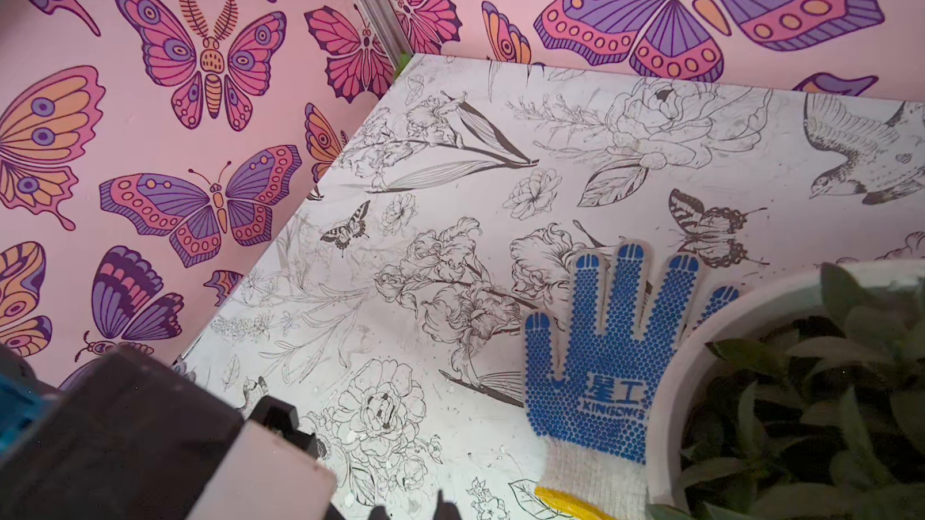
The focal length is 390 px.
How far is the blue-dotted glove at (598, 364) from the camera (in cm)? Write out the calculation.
Physical size ≈ 21.5 cm
Endpoints: (570, 513), (622, 245)
Size in pixels = sqrt((622 - 570)^2 + (513 - 245)^2) = 273 px
Depth = focal length * physical size / size in pixels = 390 * 21.5 / 273 = 30.7 cm
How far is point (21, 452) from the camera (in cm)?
5.2
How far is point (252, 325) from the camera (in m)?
0.572
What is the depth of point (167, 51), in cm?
51.8
